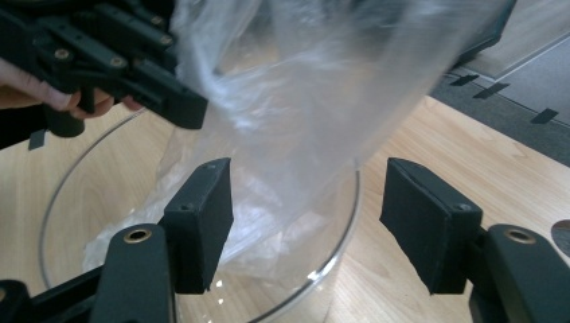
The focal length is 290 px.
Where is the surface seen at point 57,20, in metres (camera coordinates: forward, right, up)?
(0.152, -0.119, 0.073)

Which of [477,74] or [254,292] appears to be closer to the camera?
[254,292]

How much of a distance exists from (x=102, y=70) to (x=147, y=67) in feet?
0.066

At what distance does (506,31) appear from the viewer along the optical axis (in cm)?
178.3

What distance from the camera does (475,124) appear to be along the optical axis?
38.4 centimetres

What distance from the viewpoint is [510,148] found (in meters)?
0.350

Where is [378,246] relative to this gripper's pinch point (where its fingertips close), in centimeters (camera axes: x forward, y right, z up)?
(17.0, 8.2, -7.6)

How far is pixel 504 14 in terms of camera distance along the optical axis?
4.960ft

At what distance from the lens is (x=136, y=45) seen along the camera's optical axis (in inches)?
6.86

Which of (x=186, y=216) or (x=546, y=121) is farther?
(x=546, y=121)

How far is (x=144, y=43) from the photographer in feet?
0.567

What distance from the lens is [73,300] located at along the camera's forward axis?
0.062 metres

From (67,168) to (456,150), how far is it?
1.683 feet

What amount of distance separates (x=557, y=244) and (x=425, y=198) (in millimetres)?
293

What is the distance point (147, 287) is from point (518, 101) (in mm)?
1745

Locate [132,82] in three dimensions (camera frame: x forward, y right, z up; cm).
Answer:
(15.1, -7.9, 4.1)

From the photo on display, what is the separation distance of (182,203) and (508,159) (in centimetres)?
39.3

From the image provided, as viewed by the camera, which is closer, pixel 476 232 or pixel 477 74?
pixel 476 232

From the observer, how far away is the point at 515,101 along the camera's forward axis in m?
1.357

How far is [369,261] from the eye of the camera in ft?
0.896

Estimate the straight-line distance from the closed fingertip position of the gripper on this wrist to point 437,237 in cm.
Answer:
5.1

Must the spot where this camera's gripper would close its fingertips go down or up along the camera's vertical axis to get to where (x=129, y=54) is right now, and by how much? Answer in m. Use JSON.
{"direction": "up", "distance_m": 0.072}

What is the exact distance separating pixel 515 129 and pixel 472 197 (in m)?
1.222

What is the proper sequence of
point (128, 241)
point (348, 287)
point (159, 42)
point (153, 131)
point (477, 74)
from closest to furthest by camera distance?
point (128, 241), point (159, 42), point (348, 287), point (153, 131), point (477, 74)

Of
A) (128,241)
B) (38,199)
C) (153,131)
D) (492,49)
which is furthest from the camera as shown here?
(492,49)

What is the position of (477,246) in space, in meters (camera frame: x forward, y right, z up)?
(0.069, 0.046, -0.020)

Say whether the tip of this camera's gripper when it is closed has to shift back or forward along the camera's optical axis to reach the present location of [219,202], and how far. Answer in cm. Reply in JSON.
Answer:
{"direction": "back", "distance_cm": 2.6}
